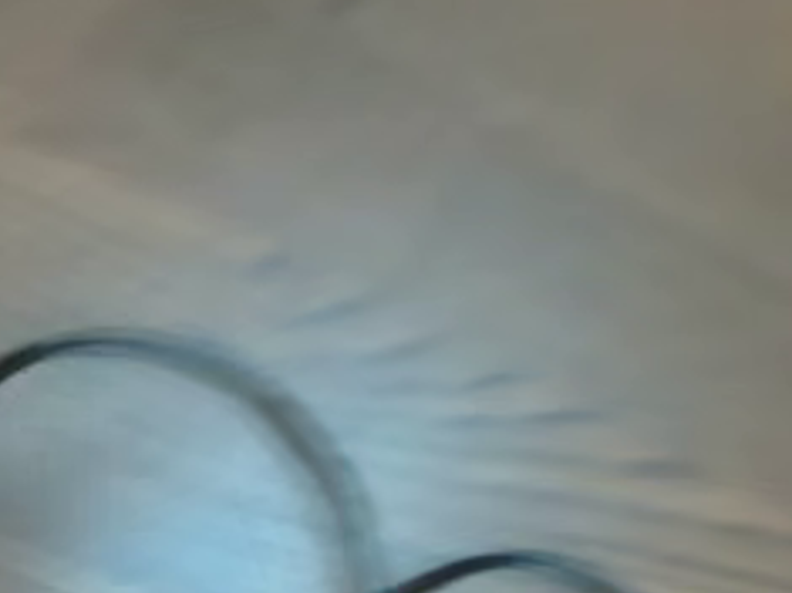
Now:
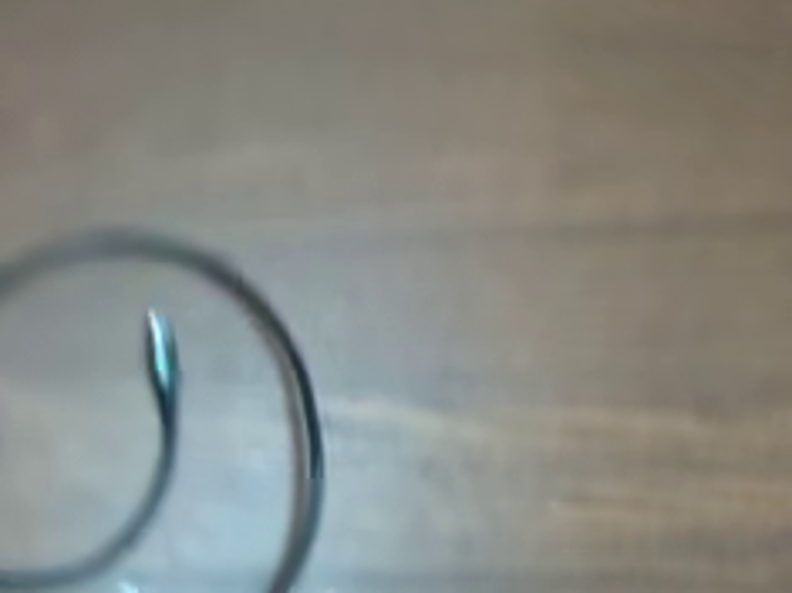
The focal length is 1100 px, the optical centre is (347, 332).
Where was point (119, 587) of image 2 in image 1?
out of view
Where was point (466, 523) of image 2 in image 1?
out of view
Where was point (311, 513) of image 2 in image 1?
out of view
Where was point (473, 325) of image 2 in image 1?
out of view
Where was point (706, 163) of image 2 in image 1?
out of view
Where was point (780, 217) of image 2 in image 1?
out of view
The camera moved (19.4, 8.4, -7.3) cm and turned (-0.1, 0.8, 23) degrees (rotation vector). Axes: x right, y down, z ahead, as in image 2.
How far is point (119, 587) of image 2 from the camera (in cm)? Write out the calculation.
Same point in image 1: out of view, so can't triangulate
Depth ≈ 42.4 cm
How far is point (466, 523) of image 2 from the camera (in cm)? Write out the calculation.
Same point in image 1: out of view, so can't triangulate
Depth ≈ 46.9 cm
